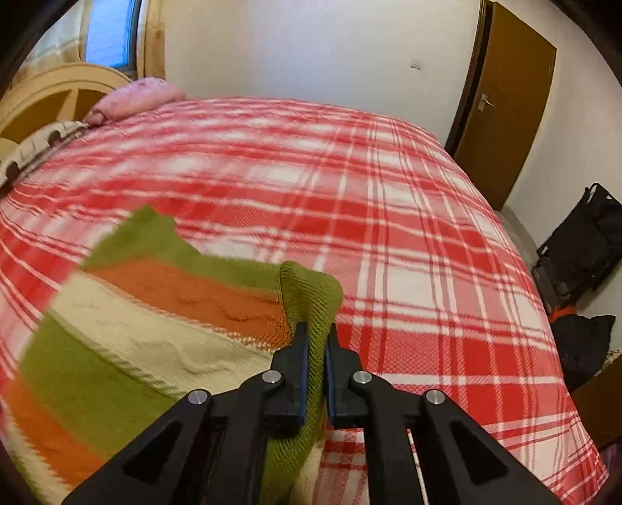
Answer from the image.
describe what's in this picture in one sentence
a black gripper is holding a green, orange and cream striped knit fabric over a bed with a red and white plaid cover, with a closed door and a black bag in the background.
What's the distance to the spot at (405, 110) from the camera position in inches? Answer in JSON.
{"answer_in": 60.9}
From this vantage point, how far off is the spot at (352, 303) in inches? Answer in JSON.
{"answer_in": 6.9}
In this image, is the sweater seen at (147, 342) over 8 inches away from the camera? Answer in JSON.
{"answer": false}
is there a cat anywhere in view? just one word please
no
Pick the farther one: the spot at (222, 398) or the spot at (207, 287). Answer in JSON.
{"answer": "spot at (207, 287)"}
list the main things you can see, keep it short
bed, plaid cover, striped knit fabric, pillows, door, black bag, curtain, gripper
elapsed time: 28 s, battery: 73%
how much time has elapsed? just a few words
28 s
